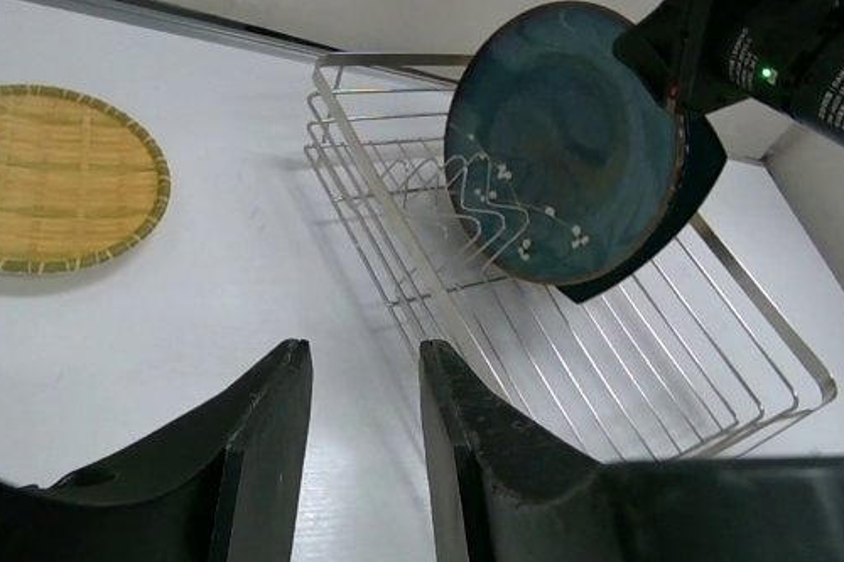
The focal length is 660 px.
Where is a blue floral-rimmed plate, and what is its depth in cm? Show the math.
Location: (569, 167)
Endpoints: (484, 45), (649, 257)
Size in pixels = √((649 - 484)² + (257 - 45)²) = 269 px
True size ≈ 21.3 cm
Depth = focal length × true size / size in pixels = 660 × 21.3 / 269 = 52.3 cm
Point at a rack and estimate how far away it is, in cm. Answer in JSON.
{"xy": [681, 365], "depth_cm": 63.1}
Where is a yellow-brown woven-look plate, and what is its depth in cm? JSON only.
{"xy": [29, 179], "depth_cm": 47.6}
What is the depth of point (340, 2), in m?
0.693
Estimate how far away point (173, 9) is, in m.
0.660
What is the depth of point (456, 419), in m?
0.096
